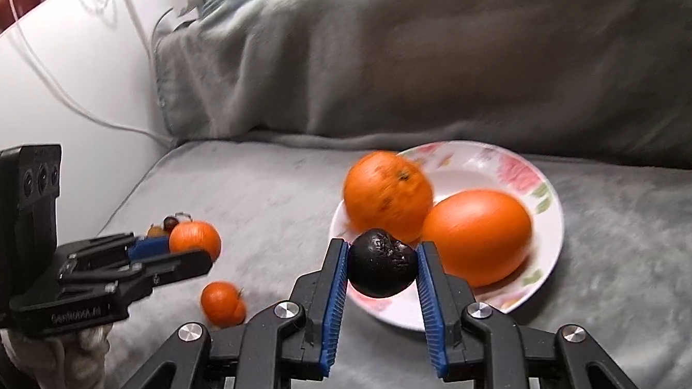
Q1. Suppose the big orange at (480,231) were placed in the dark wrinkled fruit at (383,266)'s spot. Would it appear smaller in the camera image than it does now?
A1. no

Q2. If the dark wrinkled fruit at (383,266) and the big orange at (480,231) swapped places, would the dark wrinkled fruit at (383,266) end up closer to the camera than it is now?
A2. no

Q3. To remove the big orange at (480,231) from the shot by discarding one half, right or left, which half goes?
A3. right

